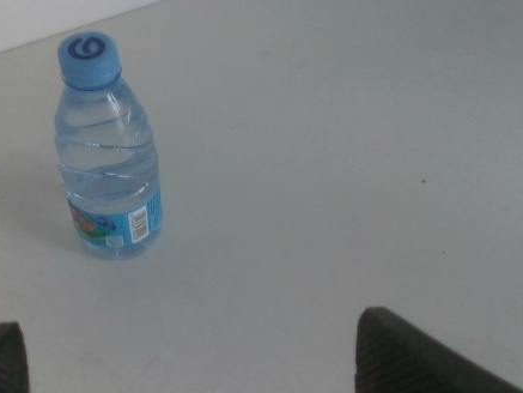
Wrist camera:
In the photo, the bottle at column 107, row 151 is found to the left of the gripper.
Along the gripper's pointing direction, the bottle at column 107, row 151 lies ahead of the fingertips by 20.2 cm.
